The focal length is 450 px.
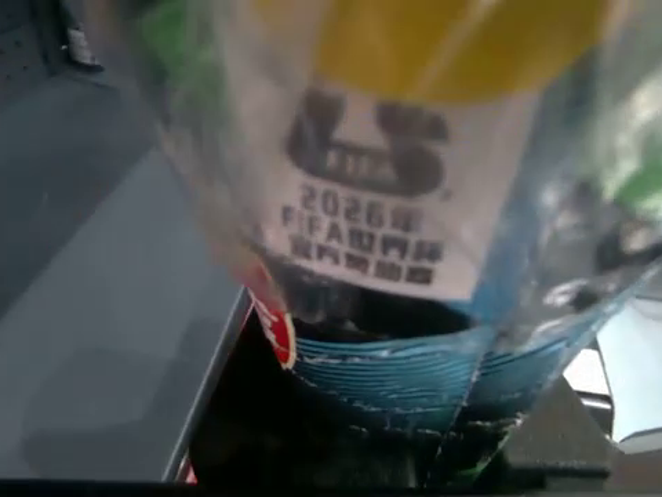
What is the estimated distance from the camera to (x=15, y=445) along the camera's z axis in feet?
0.77

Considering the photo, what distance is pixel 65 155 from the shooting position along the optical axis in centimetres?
40.6

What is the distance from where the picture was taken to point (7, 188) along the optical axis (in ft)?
1.18

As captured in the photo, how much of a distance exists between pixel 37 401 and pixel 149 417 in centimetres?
6.1

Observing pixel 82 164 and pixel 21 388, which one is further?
pixel 82 164

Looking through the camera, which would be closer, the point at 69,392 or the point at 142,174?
the point at 69,392

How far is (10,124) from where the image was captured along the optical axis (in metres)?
0.42

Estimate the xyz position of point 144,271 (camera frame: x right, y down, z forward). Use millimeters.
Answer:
(-137, 17, 335)

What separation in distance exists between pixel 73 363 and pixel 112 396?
3.3cm

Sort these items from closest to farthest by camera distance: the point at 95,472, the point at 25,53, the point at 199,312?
the point at 95,472 < the point at 199,312 < the point at 25,53

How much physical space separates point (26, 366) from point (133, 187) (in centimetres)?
18.0

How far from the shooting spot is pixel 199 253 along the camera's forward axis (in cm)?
36.0

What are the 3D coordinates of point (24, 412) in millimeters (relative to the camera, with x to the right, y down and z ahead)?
(-167, 89, 247)

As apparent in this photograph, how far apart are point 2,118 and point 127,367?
0.30 metres

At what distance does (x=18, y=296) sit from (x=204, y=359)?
0.421ft

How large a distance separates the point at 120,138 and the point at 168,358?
25.4cm

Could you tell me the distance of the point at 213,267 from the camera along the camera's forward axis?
35.3 cm

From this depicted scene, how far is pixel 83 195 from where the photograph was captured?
374 millimetres

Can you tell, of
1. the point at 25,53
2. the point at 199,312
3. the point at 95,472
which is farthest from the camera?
the point at 25,53

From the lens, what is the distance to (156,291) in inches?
12.76

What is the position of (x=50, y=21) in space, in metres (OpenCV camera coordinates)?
(-0.290, -0.235, 0.472)

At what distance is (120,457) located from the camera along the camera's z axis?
242 millimetres
